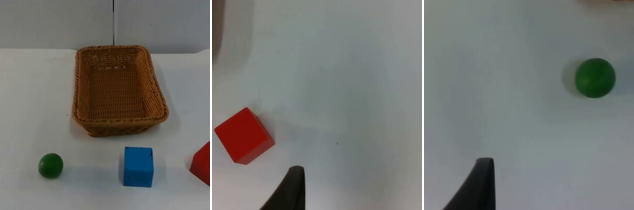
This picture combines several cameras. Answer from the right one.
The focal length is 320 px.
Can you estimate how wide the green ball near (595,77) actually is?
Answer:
1.7 inches
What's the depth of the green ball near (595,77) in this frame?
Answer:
13.6 inches
